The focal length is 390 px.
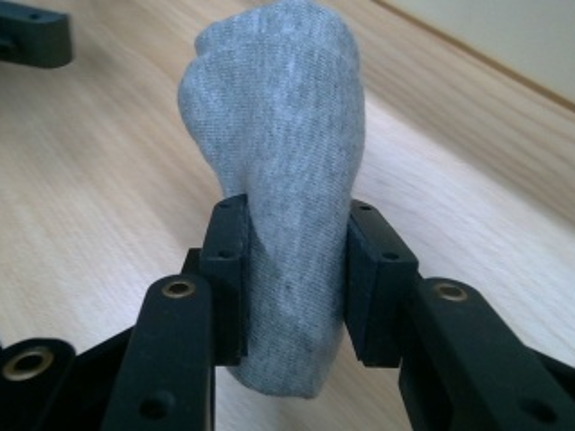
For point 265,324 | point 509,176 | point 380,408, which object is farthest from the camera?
point 509,176

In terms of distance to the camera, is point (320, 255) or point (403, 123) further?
point (403, 123)

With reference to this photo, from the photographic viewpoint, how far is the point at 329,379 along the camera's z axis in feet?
0.425

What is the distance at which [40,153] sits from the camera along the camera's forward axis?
0.594 feet

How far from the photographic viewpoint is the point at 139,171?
170 millimetres

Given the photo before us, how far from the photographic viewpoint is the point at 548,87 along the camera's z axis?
6.02 inches

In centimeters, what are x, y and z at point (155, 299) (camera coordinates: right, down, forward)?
(-2.3, 1.4, 6.5)

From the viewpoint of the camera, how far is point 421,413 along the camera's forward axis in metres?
0.067

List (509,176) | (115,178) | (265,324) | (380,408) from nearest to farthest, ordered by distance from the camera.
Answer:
1. (265,324)
2. (380,408)
3. (509,176)
4. (115,178)

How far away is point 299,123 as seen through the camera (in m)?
0.076

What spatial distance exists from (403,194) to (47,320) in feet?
0.485

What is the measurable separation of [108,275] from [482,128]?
159 mm

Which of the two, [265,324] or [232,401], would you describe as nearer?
[265,324]

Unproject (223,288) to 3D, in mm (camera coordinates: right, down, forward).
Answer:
(-13, 14, 75)

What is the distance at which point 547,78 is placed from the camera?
0.151 m

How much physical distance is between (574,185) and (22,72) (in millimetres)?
264

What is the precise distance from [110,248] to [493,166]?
0.154 meters

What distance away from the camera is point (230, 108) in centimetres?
8.7

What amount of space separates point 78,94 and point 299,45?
0.164 m

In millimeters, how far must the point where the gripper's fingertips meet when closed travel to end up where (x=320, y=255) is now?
27

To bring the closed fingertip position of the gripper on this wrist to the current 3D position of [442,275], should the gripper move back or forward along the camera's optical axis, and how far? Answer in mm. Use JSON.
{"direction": "forward", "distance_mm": 25}

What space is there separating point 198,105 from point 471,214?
0.347 ft

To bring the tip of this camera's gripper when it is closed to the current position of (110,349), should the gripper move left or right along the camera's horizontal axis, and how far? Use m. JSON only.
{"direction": "left", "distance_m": 0.031}

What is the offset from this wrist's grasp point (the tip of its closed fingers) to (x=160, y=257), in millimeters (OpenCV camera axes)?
(-51, 10, 40)

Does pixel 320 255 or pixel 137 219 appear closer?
pixel 320 255

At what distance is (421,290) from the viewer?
0.239 ft

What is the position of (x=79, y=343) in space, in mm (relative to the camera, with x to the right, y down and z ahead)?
(-79, 49, 144)
